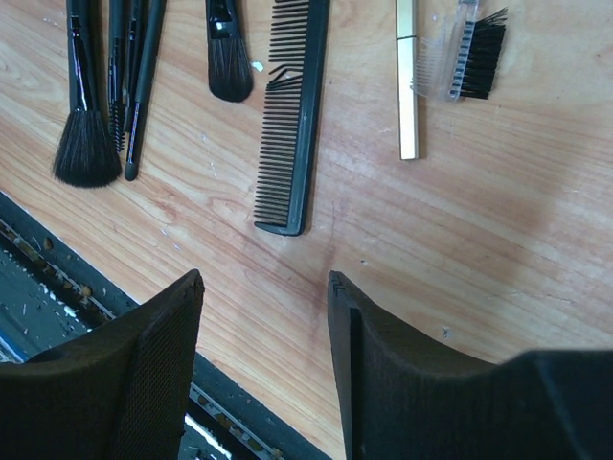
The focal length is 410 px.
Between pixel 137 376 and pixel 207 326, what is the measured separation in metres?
0.123

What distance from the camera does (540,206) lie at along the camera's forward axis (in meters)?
0.130

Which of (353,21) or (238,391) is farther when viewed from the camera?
(238,391)

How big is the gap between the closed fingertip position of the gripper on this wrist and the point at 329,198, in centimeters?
4.1

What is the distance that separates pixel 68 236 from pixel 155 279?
2.86 inches

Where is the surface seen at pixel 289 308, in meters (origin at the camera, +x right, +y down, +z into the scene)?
(-0.007, 0.033, 0.175)

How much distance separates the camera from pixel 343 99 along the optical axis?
6.03 inches

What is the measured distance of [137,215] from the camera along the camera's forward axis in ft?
0.686

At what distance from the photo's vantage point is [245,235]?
0.180 metres

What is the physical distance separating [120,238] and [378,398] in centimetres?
18.8

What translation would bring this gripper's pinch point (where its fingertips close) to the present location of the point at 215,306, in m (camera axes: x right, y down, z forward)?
(-0.028, 0.017, 0.044)

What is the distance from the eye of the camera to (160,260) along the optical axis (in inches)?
8.09

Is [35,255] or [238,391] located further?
[35,255]

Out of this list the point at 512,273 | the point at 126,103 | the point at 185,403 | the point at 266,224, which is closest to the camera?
the point at 185,403

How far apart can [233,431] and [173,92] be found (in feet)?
0.550

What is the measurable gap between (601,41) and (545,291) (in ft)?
0.242

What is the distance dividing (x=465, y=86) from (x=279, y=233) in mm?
86

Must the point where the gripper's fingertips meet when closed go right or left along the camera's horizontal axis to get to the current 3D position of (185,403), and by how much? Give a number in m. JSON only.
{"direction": "left", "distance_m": 0.020}

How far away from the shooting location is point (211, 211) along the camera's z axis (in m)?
0.187

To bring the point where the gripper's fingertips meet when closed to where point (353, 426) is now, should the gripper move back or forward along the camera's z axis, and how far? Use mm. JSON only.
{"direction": "back", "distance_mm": 56}

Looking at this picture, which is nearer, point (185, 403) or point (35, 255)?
point (185, 403)

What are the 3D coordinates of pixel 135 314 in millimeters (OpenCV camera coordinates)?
(-42, 21, 98)

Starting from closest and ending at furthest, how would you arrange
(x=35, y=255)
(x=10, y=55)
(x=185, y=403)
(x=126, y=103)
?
(x=185, y=403)
(x=126, y=103)
(x=10, y=55)
(x=35, y=255)

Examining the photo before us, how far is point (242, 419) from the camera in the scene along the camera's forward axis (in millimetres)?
200

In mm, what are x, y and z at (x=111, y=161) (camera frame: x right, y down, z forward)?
(-100, -35, 205)

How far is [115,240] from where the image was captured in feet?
0.719

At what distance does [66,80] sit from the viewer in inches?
8.71
